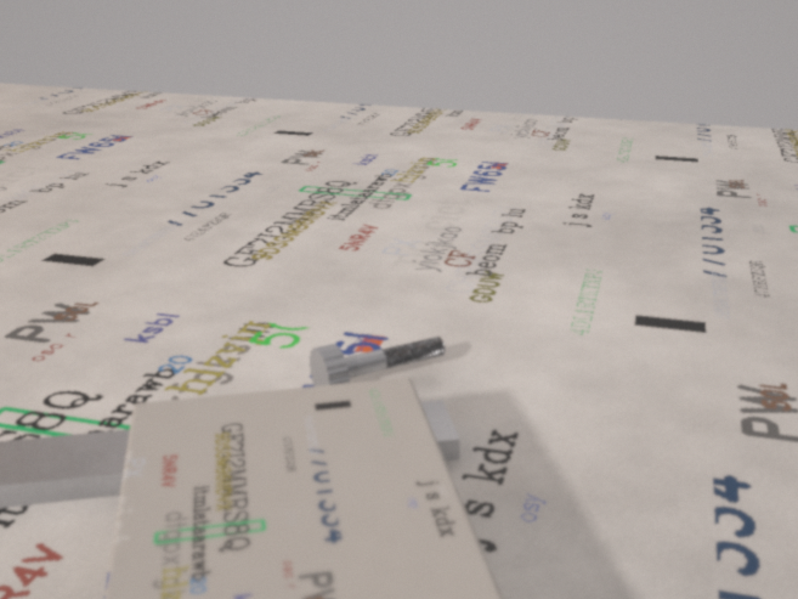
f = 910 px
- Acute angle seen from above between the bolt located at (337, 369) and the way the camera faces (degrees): 63
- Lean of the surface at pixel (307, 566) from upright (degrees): 90
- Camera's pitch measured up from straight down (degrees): 67
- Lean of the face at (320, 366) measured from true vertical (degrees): 2
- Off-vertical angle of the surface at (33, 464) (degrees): 90
